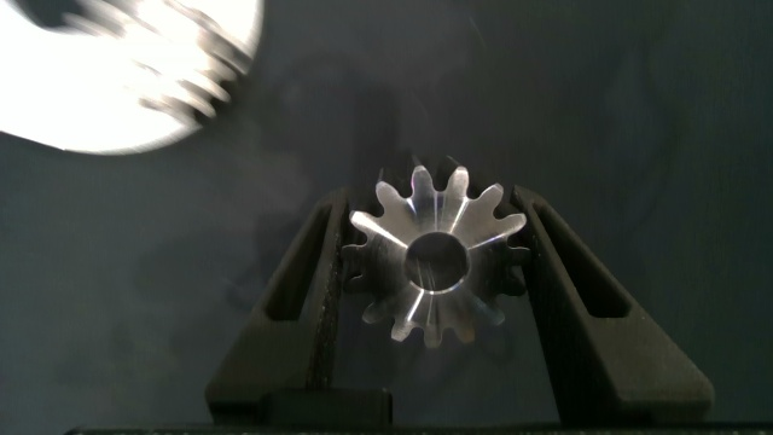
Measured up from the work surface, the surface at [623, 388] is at 0.135 metres.
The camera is 0.184 metres above the work surface.
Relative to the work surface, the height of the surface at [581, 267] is 0.105 metres.
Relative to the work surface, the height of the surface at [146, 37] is 0.034 metres.
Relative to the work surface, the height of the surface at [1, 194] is 0.000 metres.
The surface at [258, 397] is 0.129 metres above the work surface.
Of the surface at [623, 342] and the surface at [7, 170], the surface at [623, 342] is higher.
